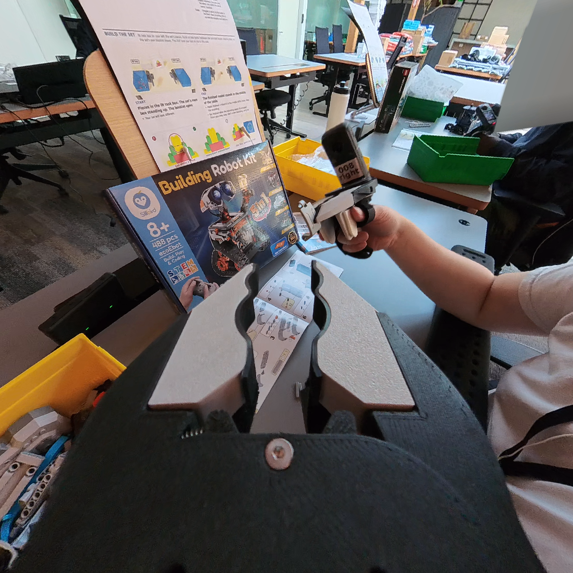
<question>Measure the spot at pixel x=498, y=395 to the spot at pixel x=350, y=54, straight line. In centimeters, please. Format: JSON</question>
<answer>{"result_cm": 562.8}</answer>
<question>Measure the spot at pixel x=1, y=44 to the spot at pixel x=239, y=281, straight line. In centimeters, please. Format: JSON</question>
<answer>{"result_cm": 481.0}</answer>
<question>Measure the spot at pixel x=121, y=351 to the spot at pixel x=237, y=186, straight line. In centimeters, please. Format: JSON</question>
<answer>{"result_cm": 35.2}</answer>
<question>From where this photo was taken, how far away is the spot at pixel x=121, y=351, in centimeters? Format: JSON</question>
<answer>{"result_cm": 40.0}</answer>
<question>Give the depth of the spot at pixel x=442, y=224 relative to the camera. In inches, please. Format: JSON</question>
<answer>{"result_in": 29.2}</answer>
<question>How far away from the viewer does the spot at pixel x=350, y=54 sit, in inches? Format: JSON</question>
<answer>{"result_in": 161.8}</answer>
